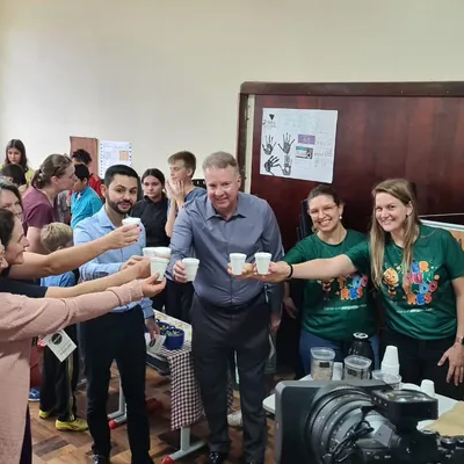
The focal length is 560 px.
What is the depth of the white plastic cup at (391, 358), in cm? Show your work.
Endpoints: (391, 345), (389, 373)
Actual span: about 9.6 cm
Span in pixels = sqrt((391 - 389)^2 + (373 - 345)^2) = 28 px
Depth = focal length * actual span / span in pixels = 560 * 9.6 / 28 = 192.0 cm
